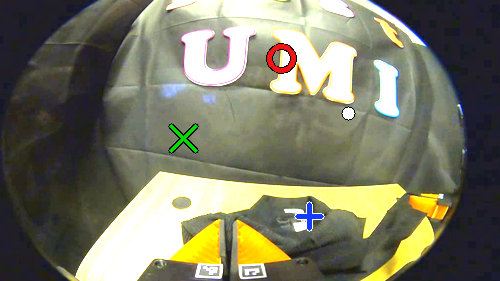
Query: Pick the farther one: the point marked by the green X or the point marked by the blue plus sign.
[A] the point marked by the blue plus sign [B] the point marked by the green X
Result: [B] the point marked by the green X
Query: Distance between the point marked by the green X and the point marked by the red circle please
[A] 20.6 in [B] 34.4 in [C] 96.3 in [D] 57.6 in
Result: [A] 20.6 in
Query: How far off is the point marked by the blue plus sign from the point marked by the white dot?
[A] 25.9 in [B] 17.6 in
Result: [B] 17.6 in
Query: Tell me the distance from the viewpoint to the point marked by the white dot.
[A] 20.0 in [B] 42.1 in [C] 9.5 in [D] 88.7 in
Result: [A] 20.0 in
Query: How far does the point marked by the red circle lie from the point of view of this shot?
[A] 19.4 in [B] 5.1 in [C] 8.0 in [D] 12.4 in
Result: [A] 19.4 in
